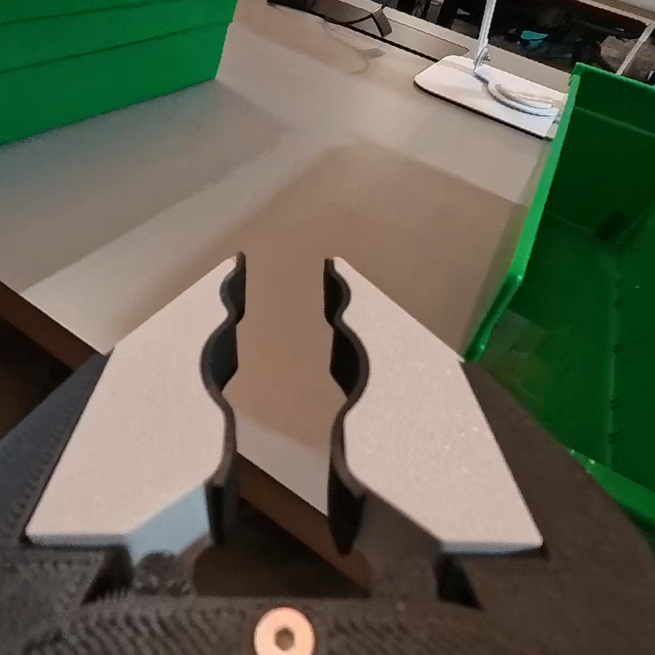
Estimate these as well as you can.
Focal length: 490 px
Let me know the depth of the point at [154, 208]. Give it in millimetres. 289 millimetres
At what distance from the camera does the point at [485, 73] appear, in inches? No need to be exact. 23 inches
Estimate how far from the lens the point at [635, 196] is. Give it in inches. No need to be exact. 14 inches
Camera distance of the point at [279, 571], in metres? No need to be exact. 0.22 metres
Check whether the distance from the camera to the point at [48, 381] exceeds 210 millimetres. yes
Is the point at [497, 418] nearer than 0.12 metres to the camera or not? yes
